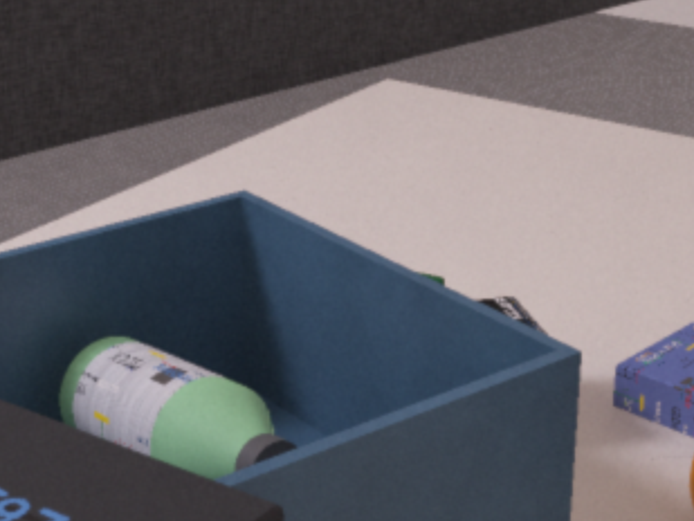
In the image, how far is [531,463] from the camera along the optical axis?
0.712m

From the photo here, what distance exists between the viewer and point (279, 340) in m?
0.891

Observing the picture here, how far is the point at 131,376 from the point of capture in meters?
0.791

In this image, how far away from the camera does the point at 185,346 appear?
89.5cm

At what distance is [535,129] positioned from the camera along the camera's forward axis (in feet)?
4.557

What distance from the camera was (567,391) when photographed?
2.335 feet

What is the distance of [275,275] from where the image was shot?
87.9 centimetres

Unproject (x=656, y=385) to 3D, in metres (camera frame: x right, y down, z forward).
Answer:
(0.172, 0.069, 0.891)

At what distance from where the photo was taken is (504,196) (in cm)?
123.4

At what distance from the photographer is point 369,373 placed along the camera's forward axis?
0.830m
